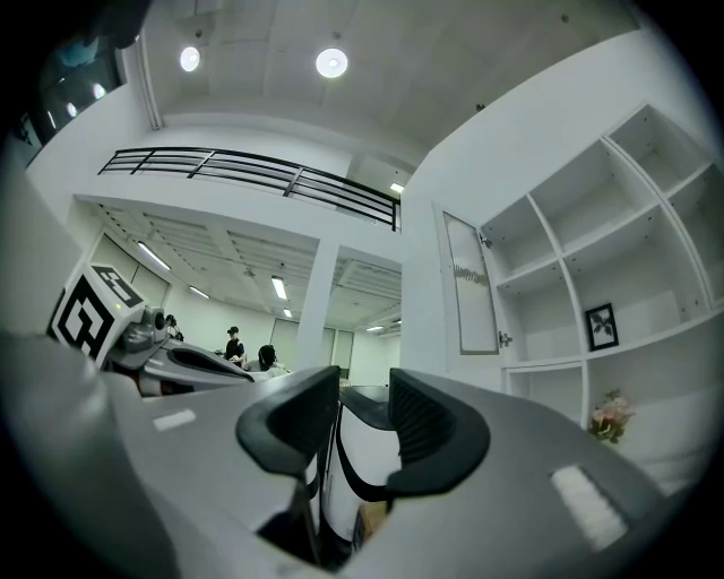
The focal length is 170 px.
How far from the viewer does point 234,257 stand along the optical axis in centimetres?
239.3

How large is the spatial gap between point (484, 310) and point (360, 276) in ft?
7.428

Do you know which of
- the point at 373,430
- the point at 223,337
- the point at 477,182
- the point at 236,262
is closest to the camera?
the point at 373,430

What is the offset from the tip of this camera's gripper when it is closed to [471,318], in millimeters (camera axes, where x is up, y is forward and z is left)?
(-52, 385, -352)

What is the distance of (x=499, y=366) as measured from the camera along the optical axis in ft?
1.511

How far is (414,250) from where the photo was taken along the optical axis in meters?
1.739

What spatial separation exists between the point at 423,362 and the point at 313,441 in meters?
1.360

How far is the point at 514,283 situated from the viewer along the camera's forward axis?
1.790 ft

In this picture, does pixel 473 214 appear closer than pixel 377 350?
Yes

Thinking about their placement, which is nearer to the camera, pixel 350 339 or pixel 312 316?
pixel 312 316

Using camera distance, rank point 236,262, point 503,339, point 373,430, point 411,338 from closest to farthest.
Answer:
point 503,339 < point 373,430 < point 411,338 < point 236,262

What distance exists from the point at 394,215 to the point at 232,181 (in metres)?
2.371

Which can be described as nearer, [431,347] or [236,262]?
[431,347]

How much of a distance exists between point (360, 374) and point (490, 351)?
20.992 feet

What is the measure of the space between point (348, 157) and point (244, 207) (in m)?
2.404

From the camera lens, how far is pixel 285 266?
2.733 metres

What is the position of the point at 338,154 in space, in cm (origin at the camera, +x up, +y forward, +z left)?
(256.4, 282.8, 48.5)

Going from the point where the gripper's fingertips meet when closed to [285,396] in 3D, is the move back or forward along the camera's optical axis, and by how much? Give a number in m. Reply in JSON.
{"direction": "back", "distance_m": 0.049}

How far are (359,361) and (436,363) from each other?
18.224ft

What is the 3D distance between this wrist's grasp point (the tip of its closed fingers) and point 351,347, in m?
6.796

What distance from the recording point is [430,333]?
1.241 m

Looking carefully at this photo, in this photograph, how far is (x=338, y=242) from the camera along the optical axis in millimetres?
1718

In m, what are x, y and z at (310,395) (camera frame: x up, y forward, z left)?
(-0.051, 0.069, 0.025)

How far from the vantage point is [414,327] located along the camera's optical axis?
1455 millimetres

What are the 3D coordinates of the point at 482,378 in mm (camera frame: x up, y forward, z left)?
(-497, 743, -638)

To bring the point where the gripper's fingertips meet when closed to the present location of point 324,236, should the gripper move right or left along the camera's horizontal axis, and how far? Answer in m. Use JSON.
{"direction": "left", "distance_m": 0.396}

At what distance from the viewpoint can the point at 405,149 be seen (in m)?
2.961
